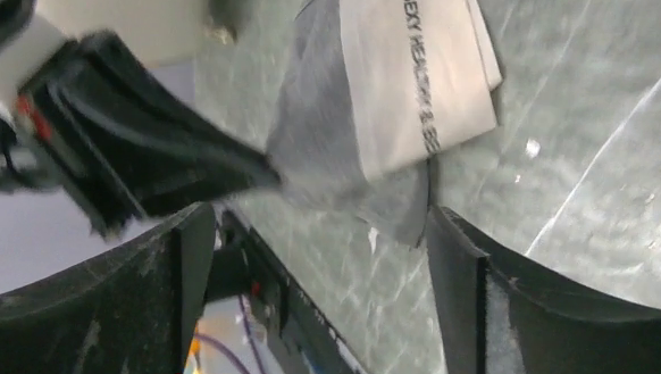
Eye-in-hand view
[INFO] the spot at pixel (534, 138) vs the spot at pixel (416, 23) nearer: the spot at pixel (534, 138)
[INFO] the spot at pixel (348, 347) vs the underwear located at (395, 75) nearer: the underwear located at (395, 75)
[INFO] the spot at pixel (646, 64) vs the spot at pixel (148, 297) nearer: the spot at pixel (148, 297)
